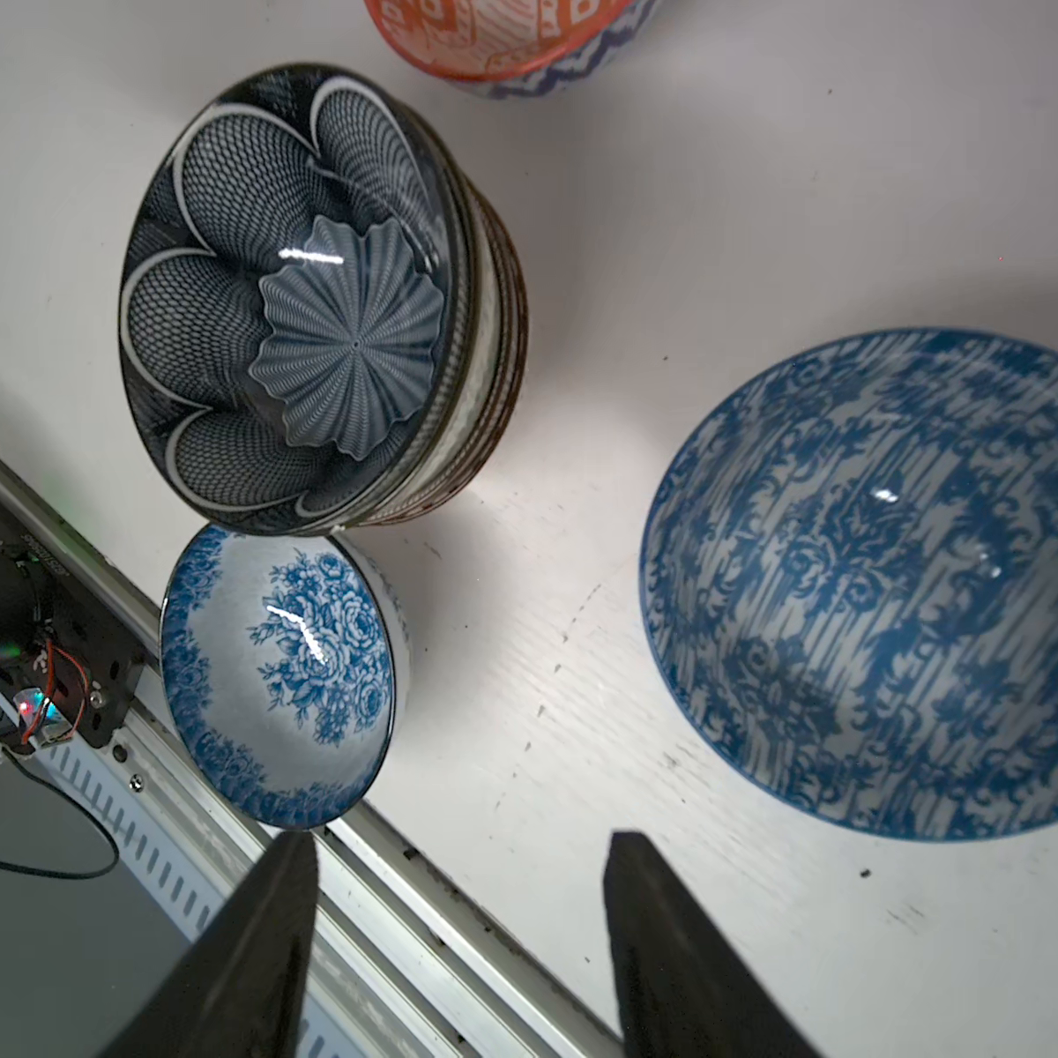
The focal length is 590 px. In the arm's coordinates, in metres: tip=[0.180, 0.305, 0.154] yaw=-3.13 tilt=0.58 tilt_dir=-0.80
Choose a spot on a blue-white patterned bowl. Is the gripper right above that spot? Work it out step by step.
Blue-white patterned bowl: pixel (940, 556)
Going straight down, the gripper lands at: (607, 647)
Error right in the picture: about 0.098 m
Error up in the picture: about 0.038 m
Picture right, in the arm's axes = (cos(yaw), sin(yaw)) = (cos(-3.13), sin(-3.13)) = (-1.000, -0.012)
Picture up, in the arm's axes = (-sin(yaw), cos(yaw)) = (0.012, -1.000)
Move = error right * picture right + error up * picture up = 0.098 * (-1.000, -0.012) + 0.038 * (0.012, -1.000) = (-0.098, -0.039) m
New position = tip + move = (0.180, 0.305) + (-0.098, -0.039) = (0.082, 0.266) m
Length of the move = sqrt((-0.098)^2 + (-0.039)^2) = 0.105 m
Lined up (within 0.02 m)? 0.105 >= 0.02, so no
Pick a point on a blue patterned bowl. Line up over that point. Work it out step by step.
Blue patterned bowl: pixel (316, 317)
Going straight down, the gripper lands at: (607, 647)
Error right in the picture: about -0.088 m
Error up in the picture: about 0.111 m
Picture right, in the arm's axes = (cos(yaw), sin(yaw)) = (cos(-3.13), sin(-3.13)) = (-1.000, -0.012)
Picture up, in the arm's axes = (-sin(yaw), cos(yaw)) = (0.012, -1.000)
Move = error right * picture right + error up * picture up = -0.088 * (-1.000, -0.012) + 0.111 * (0.012, -1.000) = (0.089, -0.110) m
New position = tip + move = (0.180, 0.305) + (0.089, -0.110) = (0.269, 0.195) m
Length of the move = sqrt(0.089^2 + (-0.110)^2) = 0.141 m
Lined up already (within 0.02 m)? 0.141 >= 0.02, so no
